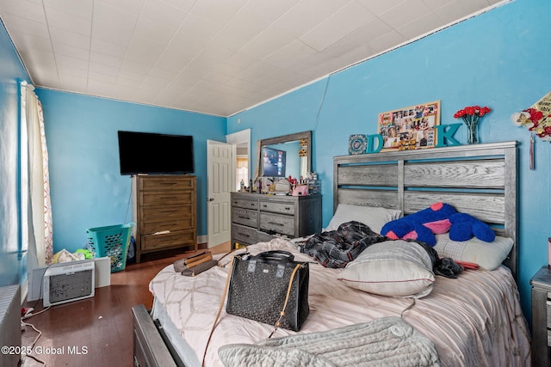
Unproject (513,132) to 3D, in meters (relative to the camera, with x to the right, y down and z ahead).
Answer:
(1.70, -0.36, 1.87)

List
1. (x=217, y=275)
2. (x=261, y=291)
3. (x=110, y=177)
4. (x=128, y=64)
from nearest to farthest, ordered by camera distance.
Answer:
(x=261, y=291), (x=217, y=275), (x=128, y=64), (x=110, y=177)

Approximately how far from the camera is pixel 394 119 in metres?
2.55

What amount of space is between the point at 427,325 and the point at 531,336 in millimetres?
1164

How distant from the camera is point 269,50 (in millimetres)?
2561

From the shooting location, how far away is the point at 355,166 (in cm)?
282

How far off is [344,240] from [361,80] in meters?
1.81

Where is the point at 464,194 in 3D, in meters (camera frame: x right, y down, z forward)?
(1.48, 0.09, 2.04)

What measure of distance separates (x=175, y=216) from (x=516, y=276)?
412cm

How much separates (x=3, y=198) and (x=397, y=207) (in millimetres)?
3347

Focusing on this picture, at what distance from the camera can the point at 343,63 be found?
2.88 m

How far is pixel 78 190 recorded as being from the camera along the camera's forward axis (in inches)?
155

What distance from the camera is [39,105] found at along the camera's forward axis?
129 inches

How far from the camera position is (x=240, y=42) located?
2.42m

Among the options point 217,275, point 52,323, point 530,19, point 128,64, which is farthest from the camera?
point 128,64

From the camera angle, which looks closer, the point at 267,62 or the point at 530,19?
the point at 530,19

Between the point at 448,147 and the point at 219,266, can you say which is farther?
the point at 448,147

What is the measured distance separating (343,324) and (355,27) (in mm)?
2230

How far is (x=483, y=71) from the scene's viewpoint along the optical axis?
79.1 inches

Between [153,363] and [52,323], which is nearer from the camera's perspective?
[153,363]

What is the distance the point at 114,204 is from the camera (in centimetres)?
420

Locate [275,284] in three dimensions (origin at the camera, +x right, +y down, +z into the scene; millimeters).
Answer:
(2, 403, 1044)

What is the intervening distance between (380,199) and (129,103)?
13.5 feet
